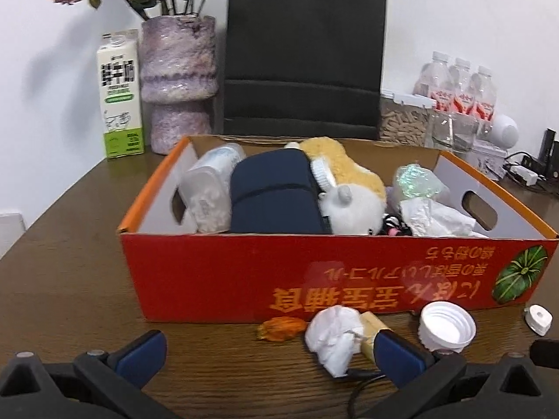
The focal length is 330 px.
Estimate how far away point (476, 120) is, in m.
0.544
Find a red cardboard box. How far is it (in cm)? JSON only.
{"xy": [189, 276], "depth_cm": 18.4}
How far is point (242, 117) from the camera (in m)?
0.492
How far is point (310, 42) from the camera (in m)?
0.429
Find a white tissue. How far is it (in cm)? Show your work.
Location: (335, 331)
Edges: (319, 361), (352, 308)
Span in pixels = √((352 − 319)² + (361 − 308)²) = 62 px
Actual span ≈ 3.5 cm
Distance from the camera = focal length × actual span ÷ span in pixels = 330 × 3.5 ÷ 62 = 18.6 cm
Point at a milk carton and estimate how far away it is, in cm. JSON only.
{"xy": [119, 67], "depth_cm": 44.2}
